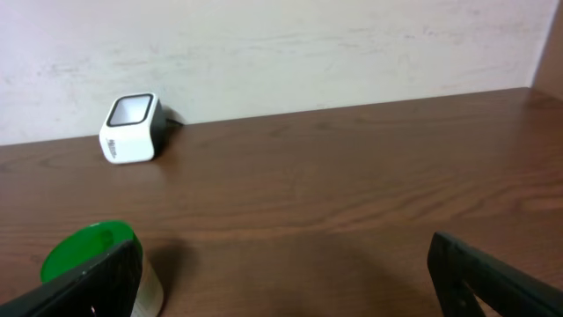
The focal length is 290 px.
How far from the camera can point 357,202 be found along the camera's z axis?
0.356 m

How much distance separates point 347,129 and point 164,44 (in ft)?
1.240

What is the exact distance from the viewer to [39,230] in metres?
0.370

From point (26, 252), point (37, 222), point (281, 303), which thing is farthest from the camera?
point (37, 222)

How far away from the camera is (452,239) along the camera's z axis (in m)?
0.084

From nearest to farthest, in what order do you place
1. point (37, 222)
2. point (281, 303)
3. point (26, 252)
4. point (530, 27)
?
point (281, 303) → point (26, 252) → point (37, 222) → point (530, 27)

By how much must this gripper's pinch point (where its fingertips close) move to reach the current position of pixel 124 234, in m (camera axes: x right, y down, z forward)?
(-0.124, 0.027, 0.134)

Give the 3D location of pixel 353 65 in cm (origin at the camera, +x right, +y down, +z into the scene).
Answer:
(14.9, -18.4, 57.0)

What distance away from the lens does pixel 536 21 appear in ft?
1.786

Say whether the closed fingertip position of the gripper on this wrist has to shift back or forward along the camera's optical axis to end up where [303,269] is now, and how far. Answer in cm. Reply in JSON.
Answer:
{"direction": "forward", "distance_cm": 18.6}

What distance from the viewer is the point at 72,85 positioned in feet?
1.867

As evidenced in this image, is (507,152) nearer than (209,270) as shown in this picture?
No

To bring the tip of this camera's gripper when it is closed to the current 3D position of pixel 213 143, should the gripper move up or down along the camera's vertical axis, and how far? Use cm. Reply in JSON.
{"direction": "up", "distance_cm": 6.1}

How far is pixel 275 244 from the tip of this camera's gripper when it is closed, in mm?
224

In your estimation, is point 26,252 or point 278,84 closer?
point 26,252

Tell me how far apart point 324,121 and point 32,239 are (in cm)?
48.4

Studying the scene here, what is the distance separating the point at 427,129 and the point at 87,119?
680 millimetres

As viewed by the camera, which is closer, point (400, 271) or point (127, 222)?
point (400, 271)

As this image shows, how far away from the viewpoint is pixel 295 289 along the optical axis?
263 mm

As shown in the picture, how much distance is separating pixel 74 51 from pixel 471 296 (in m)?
0.680

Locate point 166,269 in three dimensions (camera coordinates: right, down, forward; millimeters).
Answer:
(-118, 117, 297)

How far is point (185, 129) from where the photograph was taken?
1.962 feet

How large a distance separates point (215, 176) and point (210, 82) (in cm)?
23.2

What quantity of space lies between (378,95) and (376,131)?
0.439ft

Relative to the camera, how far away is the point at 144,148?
0.481m

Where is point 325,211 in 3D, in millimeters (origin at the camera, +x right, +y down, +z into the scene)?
(57, 66, 346)

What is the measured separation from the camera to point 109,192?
0.427 meters
